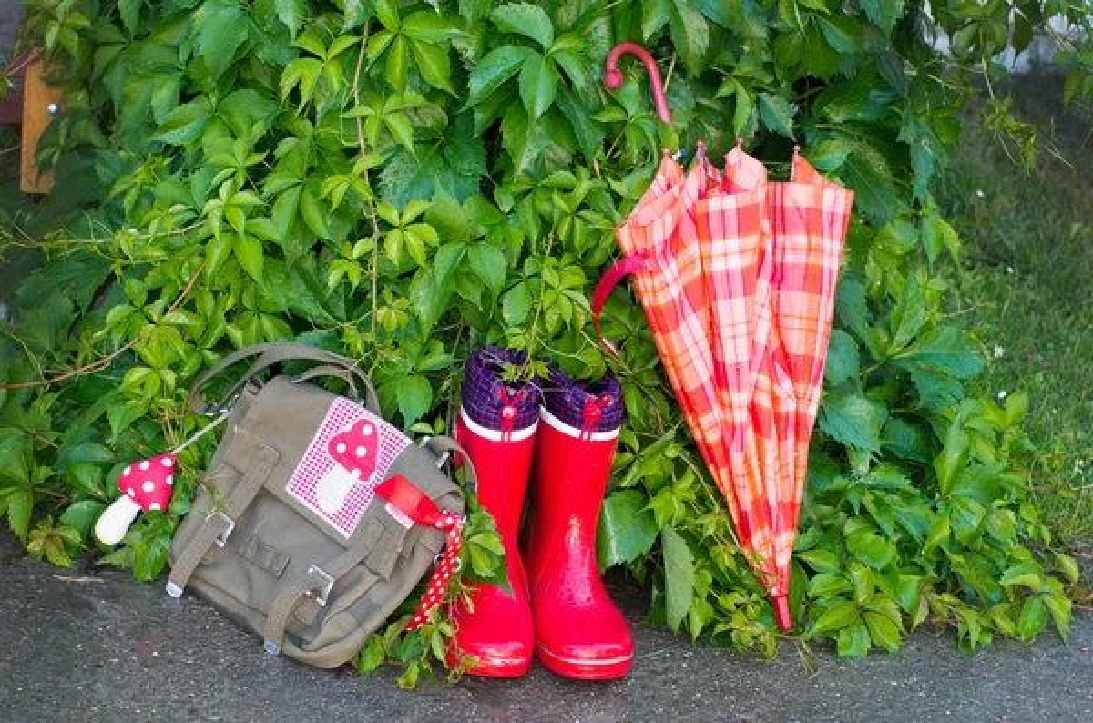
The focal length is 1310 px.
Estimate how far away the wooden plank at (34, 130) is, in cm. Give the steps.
Edge pixels: (41, 60), (35, 193)
Actual span: about 28.7 cm
Span in pixels = sqrt((41 - 35)^2 + (193 - 60)^2) = 133 px
Depth = focal length * actual span / span in pixels = 1310 * 28.7 / 133 = 282.7 cm
